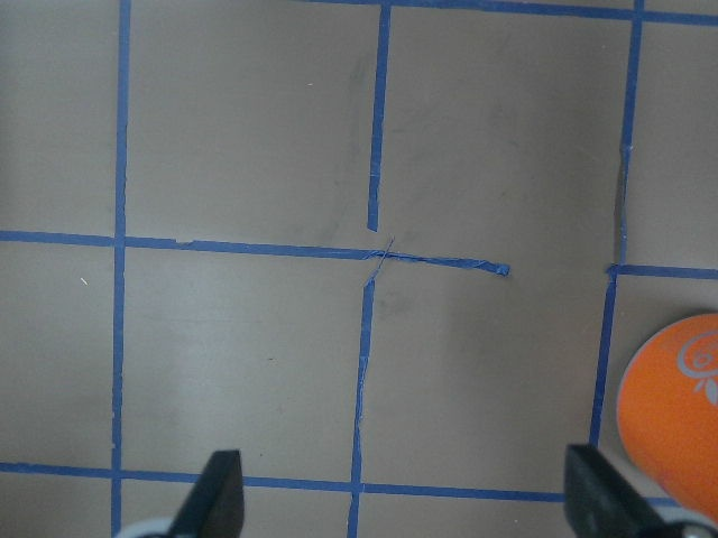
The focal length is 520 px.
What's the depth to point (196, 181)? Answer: The distance between the lens and point (196, 181) is 50.3 centimeters.
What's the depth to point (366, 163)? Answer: The distance between the lens and point (366, 163) is 50.2 centimeters.
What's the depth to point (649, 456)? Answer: The distance between the lens and point (649, 456) is 46.3 centimeters.
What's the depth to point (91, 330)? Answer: The distance between the lens and point (91, 330) is 51.5 centimeters.
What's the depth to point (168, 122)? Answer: The distance between the lens and point (168, 122) is 49.8 centimeters.
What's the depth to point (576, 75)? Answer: The distance between the lens and point (576, 75) is 49.6 centimeters.
